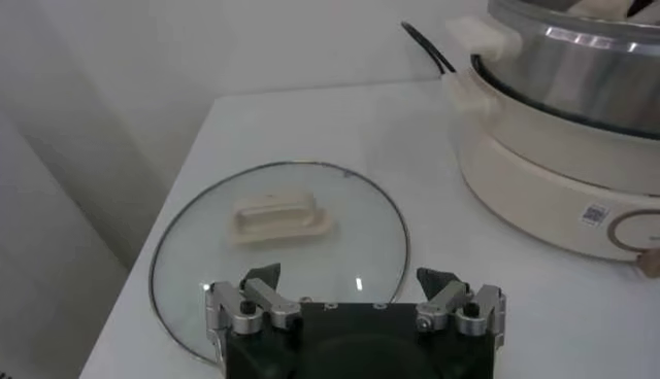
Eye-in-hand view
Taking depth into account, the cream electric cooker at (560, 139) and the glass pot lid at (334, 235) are 23.8 cm apart.
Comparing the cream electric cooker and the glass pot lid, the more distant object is the glass pot lid.
